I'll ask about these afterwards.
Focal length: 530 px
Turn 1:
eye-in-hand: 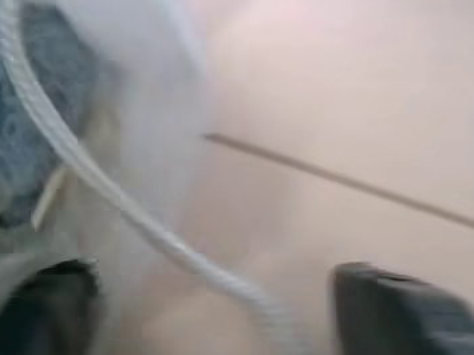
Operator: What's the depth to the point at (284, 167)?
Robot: approx. 120 mm
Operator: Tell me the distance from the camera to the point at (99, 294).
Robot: approx. 91 mm
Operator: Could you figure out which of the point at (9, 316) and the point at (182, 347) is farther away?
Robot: the point at (182, 347)
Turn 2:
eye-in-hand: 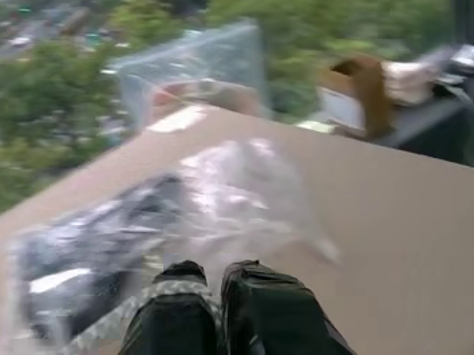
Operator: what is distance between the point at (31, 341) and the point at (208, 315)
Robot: approx. 266 mm
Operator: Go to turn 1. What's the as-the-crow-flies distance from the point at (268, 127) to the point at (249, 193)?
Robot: approx. 18 mm
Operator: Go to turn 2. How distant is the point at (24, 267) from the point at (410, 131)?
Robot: approx. 695 mm
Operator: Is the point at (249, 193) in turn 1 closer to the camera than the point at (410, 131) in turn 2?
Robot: yep
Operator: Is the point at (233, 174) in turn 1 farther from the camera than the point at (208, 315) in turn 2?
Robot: yep
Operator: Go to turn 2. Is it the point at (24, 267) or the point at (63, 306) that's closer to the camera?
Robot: the point at (63, 306)
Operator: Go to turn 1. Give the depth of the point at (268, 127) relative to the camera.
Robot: approx. 124 mm
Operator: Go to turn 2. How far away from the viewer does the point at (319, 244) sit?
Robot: approx. 321 mm
